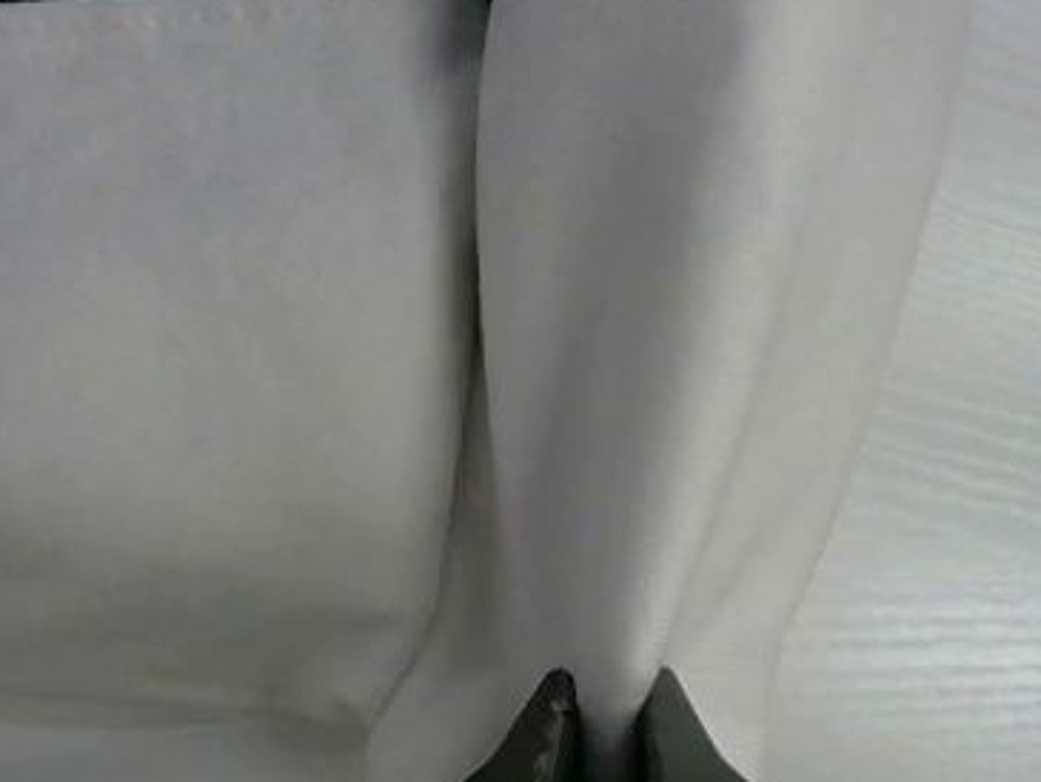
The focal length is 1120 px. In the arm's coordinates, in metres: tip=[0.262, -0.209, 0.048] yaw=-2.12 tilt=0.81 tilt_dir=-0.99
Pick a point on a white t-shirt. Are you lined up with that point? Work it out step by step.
White t-shirt: at (61, 352)
Spot straight below the gripper: (496, 625)
Error right in the picture ~ -0.064 m
Error up in the picture ~ 0.045 m
Picture right, in the arm's axes = (cos(yaw), sin(yaw)) = (cos(-2.12), sin(-2.12)) = (-0.522, -0.853)
Picture up, in the arm's axes = (-sin(yaw), cos(yaw)) = (0.853, -0.522)
Move = error right * picture right + error up * picture up = -0.064 * (-0.522, -0.853) + 0.045 * (0.853, -0.522) = (0.072, 0.031) m
Goal = tip + move = (0.262, -0.209) + (0.072, 0.031) = (0.334, -0.178) m
Length of the move = sqrt(0.072**2 + 0.031**2) = 0.078 m
Lined up (within 0.02 m)? 0.078 >= 0.02, so no
